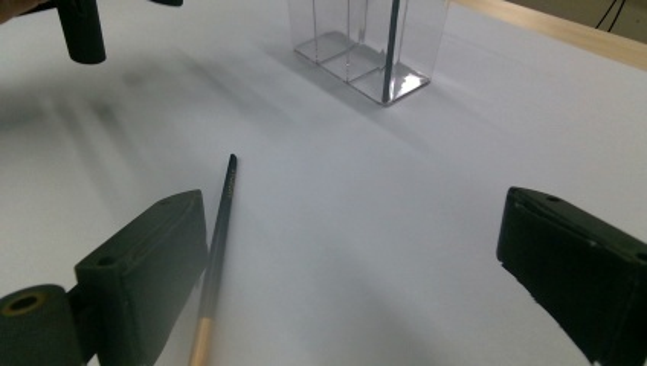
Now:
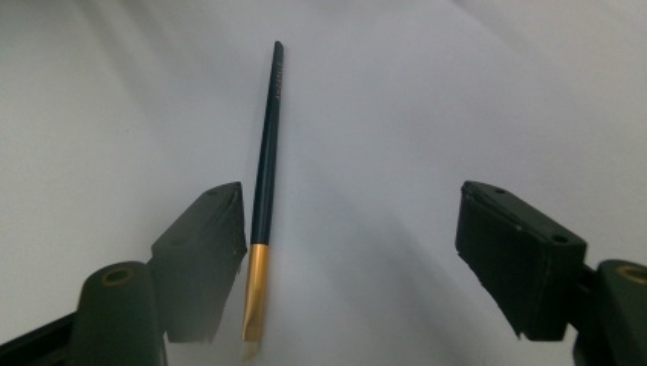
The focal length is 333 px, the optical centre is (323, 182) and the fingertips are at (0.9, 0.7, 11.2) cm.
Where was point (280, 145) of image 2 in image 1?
[231, 230]
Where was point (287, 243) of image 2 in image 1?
[239, 306]
